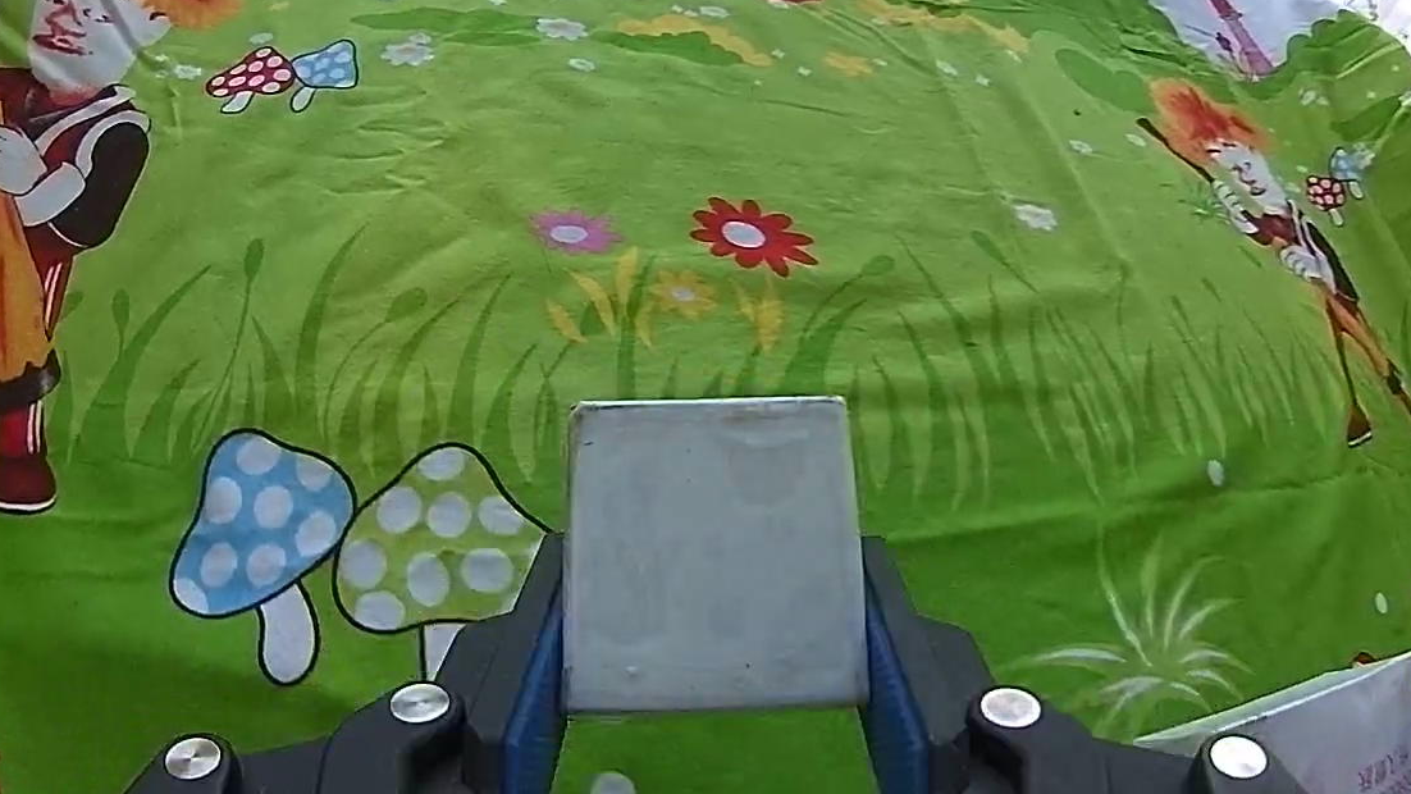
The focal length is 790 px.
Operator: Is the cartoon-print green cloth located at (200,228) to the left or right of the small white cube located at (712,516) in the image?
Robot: left
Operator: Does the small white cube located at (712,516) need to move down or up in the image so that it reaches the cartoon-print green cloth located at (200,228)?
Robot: up
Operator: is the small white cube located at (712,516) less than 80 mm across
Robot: yes
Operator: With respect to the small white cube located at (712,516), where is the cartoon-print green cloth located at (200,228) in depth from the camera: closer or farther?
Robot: farther
